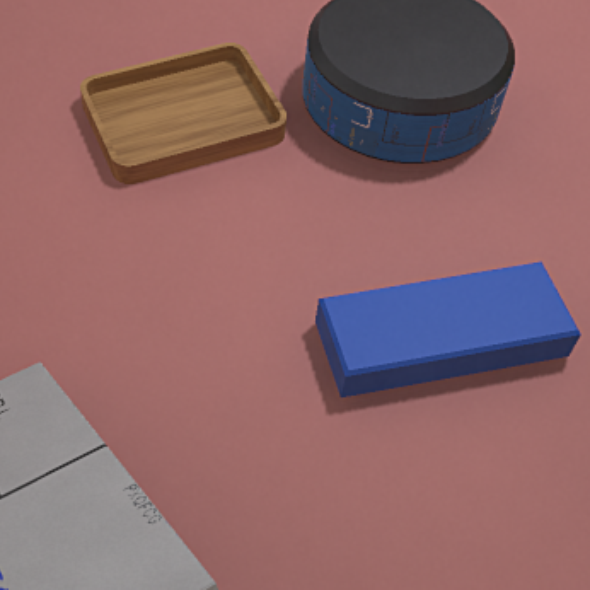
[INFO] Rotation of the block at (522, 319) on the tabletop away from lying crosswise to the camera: 15°
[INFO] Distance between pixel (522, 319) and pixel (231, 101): 16.0 cm
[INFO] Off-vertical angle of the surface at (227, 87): 90°
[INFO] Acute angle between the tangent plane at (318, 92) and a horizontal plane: 90°
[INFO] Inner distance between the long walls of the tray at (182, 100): 5.3 cm
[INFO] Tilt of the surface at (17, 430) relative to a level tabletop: 30°
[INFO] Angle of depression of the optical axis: 53°
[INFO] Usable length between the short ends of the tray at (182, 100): 7.1 cm
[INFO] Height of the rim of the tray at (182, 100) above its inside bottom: 0.8 cm
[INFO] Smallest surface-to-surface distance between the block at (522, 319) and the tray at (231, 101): 8.9 cm
